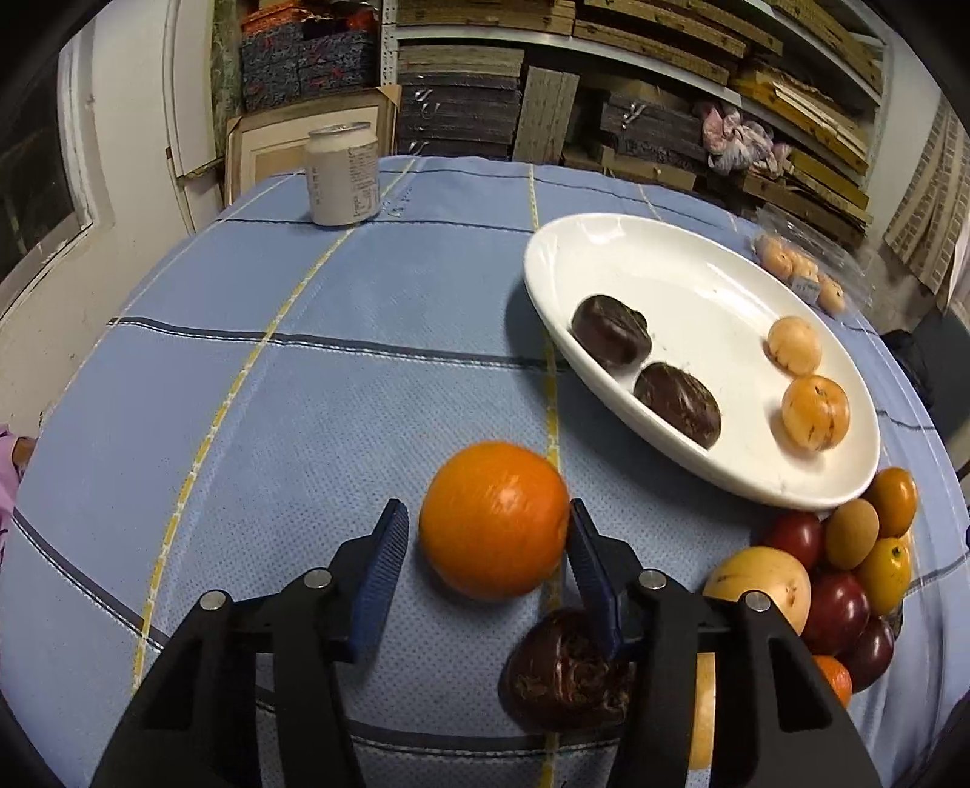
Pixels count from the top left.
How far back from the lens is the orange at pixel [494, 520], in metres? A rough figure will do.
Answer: 0.09
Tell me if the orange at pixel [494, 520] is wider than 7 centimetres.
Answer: No
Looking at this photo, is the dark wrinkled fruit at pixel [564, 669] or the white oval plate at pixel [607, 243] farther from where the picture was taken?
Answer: white oval plate
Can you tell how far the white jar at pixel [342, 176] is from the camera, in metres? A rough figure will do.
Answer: 0.24
